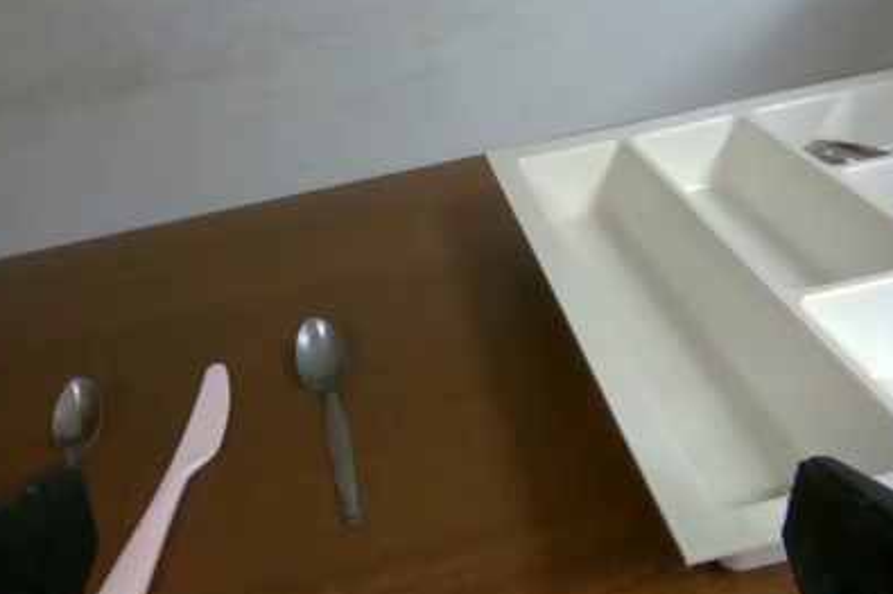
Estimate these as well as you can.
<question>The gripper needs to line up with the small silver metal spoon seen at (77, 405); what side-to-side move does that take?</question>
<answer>Left 0.202 metres.</answer>
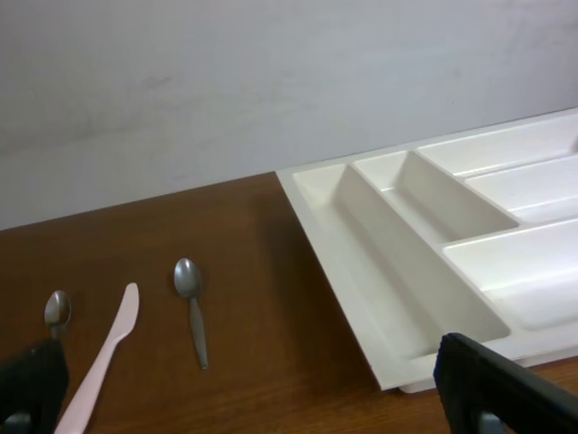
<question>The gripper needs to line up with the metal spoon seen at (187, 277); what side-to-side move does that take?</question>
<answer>Left 0.068 metres.</answer>
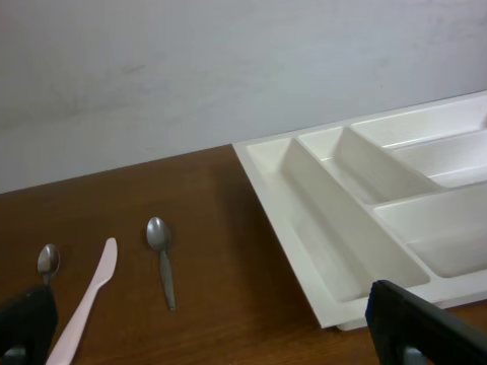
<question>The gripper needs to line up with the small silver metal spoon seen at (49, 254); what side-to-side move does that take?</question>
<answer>Left 0.201 metres.</answer>
